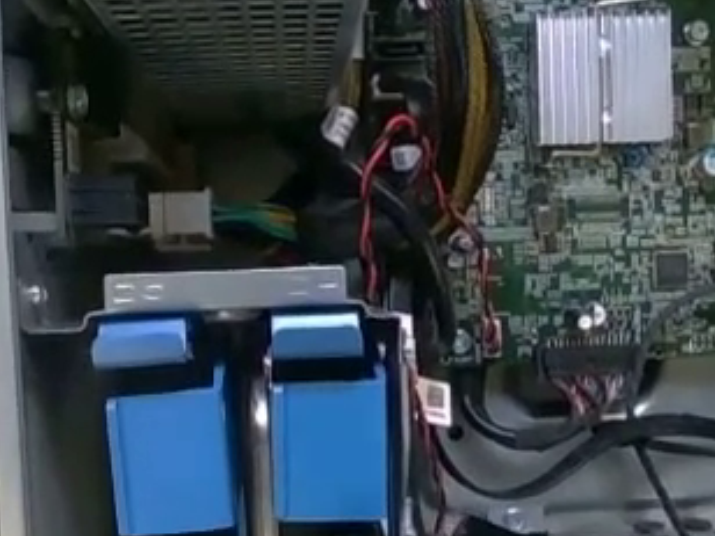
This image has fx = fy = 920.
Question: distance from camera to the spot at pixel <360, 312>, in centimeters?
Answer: 17.1

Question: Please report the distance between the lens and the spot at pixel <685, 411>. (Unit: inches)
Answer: 12.8

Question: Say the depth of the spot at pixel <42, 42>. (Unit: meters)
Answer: 0.180

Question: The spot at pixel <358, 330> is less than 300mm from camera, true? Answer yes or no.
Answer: Yes

